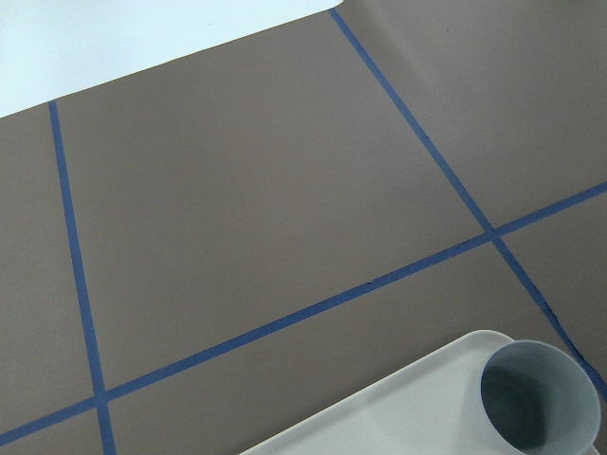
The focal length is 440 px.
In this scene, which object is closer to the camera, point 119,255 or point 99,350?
point 99,350

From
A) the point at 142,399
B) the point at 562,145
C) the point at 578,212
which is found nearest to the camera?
the point at 142,399

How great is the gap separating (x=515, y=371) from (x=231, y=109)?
415mm

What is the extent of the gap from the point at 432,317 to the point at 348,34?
39.7 cm

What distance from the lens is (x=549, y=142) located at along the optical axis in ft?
1.60

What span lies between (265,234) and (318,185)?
0.08 meters

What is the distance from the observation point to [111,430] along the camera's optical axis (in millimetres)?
379

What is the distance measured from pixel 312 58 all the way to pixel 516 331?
0.41 meters

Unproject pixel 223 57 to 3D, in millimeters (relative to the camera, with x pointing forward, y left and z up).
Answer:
(589, 108, 231)

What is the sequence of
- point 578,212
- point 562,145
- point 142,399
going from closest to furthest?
point 142,399
point 578,212
point 562,145

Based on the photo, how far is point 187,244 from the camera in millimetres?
461

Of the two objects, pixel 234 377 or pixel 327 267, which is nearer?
pixel 234 377

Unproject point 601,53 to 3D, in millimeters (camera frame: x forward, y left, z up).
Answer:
(546, -371, 220)

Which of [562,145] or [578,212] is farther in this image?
[562,145]

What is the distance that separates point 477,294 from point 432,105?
0.24 meters

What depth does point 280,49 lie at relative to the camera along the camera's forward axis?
589mm

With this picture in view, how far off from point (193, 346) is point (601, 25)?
0.64m

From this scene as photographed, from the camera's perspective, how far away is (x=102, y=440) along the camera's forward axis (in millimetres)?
376

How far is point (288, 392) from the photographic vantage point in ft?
1.26

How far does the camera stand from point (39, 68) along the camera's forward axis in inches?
29.64

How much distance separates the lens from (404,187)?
474mm

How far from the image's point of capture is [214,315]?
0.42 m

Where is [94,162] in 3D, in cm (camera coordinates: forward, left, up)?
(52.1, 24.8, 8.0)
